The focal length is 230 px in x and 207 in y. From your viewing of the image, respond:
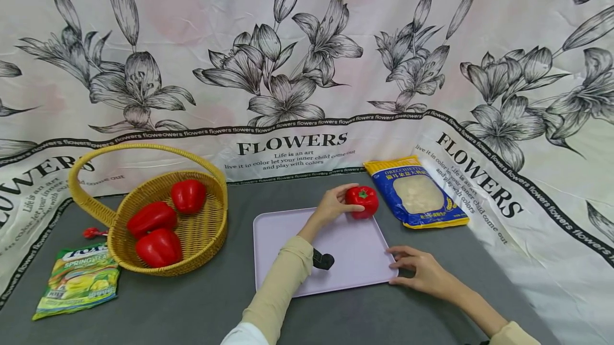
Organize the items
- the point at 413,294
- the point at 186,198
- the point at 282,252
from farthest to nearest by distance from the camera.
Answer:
the point at 186,198 → the point at 413,294 → the point at 282,252

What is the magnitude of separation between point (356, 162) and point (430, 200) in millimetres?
241

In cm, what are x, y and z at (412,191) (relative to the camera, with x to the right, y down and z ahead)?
(30.8, 5.8, 65.1)

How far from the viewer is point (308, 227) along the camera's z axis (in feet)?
1.514

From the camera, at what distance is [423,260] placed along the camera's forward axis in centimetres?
44.5

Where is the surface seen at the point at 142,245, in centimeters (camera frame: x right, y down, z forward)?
(-31.6, 15.8, 45.9)

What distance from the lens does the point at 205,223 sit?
1.863 feet

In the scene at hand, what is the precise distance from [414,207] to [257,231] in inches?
16.16

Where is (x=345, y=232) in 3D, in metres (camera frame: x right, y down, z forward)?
(0.107, 0.163, 0.576)

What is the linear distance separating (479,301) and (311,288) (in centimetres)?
29.1

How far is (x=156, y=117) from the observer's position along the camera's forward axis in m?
0.498

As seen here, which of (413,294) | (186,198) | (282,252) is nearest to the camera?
(282,252)

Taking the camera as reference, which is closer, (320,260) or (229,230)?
(320,260)

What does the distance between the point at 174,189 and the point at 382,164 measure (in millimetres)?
577

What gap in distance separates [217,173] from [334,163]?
389 mm

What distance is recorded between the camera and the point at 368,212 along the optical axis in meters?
0.564

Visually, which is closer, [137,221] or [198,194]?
[137,221]

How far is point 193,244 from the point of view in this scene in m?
0.528

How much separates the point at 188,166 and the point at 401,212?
1.852 ft

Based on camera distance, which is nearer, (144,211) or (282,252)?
(282,252)

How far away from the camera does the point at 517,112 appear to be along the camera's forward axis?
19.53 inches

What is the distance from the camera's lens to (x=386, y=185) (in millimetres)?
659

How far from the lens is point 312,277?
0.496m
